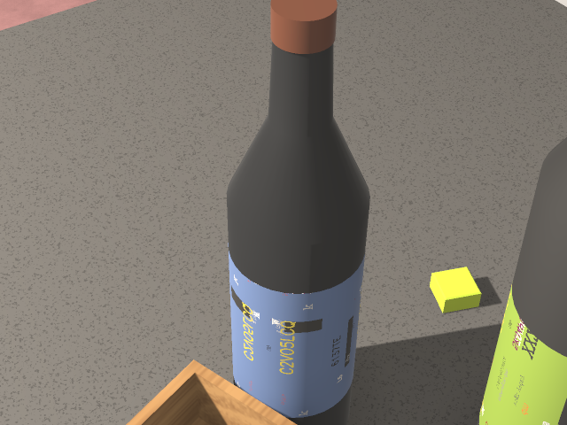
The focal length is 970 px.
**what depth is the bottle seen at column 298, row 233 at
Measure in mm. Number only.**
485

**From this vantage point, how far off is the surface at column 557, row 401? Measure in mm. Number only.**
499

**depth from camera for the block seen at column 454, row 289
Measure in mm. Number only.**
698

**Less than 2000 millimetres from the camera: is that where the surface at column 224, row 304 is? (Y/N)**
Y

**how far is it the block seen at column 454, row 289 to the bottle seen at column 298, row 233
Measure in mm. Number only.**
246

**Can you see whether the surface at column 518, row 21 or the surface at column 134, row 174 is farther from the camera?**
surface at column 518, row 21

